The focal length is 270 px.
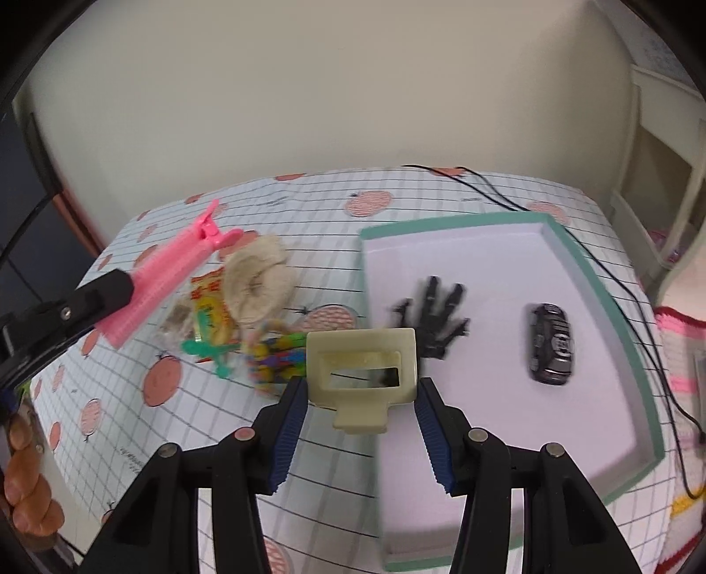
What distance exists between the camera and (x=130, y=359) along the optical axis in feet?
0.880

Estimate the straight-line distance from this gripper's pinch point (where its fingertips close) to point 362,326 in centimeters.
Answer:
11.2

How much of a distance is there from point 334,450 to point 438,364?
4.00 inches

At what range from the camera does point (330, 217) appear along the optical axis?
35.4 centimetres

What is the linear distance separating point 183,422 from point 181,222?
1.506 ft

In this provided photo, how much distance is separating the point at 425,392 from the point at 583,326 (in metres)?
0.204

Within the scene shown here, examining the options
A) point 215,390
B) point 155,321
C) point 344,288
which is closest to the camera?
point 215,390

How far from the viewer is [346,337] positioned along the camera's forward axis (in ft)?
0.408

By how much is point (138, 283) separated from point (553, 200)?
48.1 cm

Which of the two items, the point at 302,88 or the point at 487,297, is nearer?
the point at 487,297

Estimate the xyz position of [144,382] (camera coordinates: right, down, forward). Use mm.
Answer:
(-254, 85, 242)

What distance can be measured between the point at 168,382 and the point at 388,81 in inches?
20.98

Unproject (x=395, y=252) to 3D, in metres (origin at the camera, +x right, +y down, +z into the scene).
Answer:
(0.040, -0.063, 0.283)

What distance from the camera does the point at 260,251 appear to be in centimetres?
25.9

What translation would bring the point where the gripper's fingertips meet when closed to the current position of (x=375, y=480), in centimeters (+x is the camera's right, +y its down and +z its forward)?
(1.1, 7.9, 3.1)

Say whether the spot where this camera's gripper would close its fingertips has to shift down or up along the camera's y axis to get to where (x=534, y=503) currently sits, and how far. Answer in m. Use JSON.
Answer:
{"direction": "down", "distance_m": 0.020}

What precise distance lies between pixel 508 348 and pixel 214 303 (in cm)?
26.9

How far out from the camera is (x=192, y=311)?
9.97 inches

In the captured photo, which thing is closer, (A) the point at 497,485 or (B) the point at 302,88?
(A) the point at 497,485

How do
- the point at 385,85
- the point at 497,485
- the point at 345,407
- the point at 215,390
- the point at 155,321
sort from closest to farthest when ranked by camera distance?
1. the point at 497,485
2. the point at 345,407
3. the point at 215,390
4. the point at 155,321
5. the point at 385,85

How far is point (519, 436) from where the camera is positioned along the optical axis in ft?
0.504

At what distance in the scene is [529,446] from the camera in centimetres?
14.7

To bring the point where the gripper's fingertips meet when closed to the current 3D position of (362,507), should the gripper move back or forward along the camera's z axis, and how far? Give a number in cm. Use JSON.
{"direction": "forward", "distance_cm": 2.0}

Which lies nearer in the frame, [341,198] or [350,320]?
[350,320]

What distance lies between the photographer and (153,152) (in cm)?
50.8

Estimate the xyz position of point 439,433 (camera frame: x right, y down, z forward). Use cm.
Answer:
(2.8, 4.1, 8.2)

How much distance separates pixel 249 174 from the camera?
537mm
